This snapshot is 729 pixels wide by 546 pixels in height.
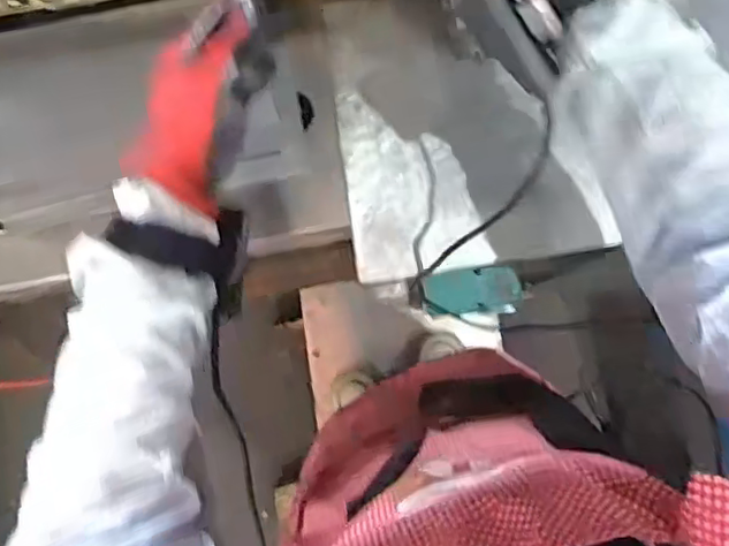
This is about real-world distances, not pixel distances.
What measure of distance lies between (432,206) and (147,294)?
1.005 feet

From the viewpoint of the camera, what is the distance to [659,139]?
0.350 m

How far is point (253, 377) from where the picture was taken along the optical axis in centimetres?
141.5

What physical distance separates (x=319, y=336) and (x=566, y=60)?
1.128 meters

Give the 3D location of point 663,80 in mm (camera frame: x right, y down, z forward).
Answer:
(154, -100, 337)

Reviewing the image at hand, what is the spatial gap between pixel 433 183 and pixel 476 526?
0.361 meters

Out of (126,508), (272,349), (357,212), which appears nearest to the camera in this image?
(126,508)

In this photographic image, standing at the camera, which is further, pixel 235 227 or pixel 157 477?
pixel 235 227

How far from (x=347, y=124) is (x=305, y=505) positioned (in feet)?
1.056

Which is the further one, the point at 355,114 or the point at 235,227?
the point at 355,114

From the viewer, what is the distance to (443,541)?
299mm

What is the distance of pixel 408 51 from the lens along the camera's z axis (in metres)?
0.645

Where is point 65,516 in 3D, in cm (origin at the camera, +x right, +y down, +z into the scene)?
(-15.1, 11.8, 37.1)

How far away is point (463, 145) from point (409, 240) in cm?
12.3

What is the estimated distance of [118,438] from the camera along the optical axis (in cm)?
36.4

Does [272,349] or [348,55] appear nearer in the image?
[348,55]

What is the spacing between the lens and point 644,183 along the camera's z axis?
0.368 metres

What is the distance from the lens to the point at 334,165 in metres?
0.622

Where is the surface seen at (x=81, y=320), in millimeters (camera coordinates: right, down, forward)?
(-155, 23, 386)

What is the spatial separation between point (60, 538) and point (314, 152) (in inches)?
14.38

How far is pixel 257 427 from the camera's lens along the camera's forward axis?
1.407m

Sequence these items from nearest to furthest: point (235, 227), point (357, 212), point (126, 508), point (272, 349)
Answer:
1. point (126, 508)
2. point (235, 227)
3. point (357, 212)
4. point (272, 349)

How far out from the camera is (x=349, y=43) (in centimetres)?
60.9
